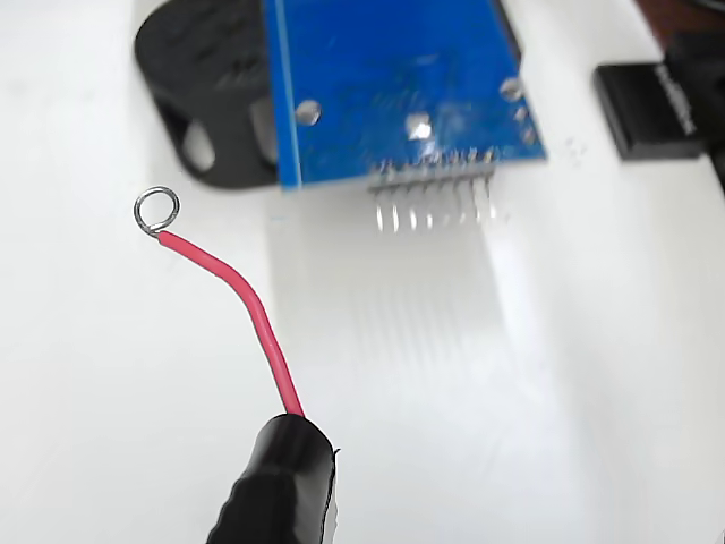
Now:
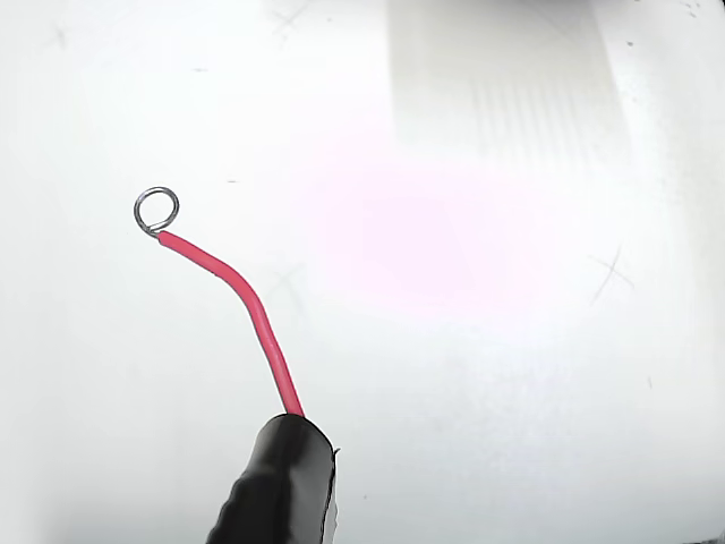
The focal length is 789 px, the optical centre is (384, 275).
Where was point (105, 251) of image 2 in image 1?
[53, 502]
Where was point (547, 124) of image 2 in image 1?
[424, 333]
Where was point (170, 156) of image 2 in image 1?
[89, 410]
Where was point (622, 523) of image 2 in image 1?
out of view
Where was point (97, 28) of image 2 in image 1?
[5, 270]
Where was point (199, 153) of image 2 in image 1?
[113, 405]
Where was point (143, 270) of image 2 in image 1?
[87, 518]
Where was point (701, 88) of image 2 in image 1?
[585, 253]
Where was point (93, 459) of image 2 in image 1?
out of view
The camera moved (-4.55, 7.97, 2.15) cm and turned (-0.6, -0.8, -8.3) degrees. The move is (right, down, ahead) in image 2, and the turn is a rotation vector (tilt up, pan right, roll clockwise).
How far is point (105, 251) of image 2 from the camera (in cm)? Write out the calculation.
Match in image 1: (53, 502)
Lens distortion: too large to triangulate
Depth ~ 26.5 cm
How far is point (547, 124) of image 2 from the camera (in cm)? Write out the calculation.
Match in image 1: (424, 333)
Lens distortion: too large to triangulate
Depth ~ 28.8 cm
